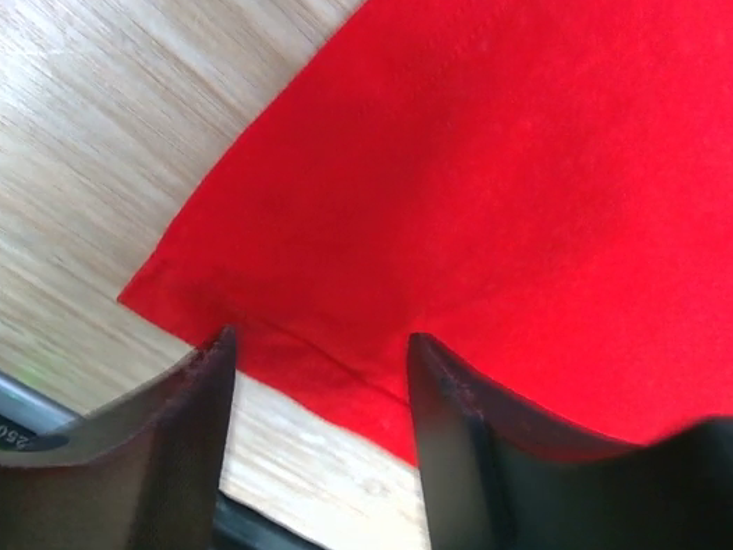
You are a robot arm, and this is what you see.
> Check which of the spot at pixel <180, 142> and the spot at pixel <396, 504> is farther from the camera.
the spot at pixel <396, 504>
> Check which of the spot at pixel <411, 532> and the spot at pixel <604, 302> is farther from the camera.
the spot at pixel <411, 532>
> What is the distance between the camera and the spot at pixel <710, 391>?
around 191 millimetres
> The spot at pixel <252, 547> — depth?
around 189 millimetres
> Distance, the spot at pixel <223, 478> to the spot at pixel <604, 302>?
around 132 millimetres
